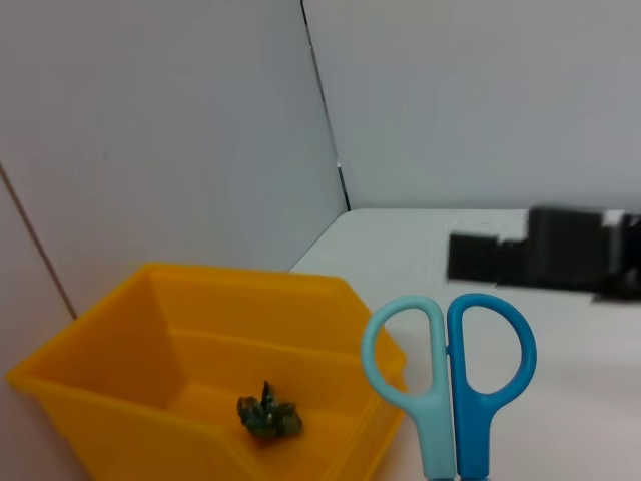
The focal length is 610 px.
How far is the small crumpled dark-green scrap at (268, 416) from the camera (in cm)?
44.6
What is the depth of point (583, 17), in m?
0.551
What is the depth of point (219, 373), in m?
0.489
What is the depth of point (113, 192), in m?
0.464
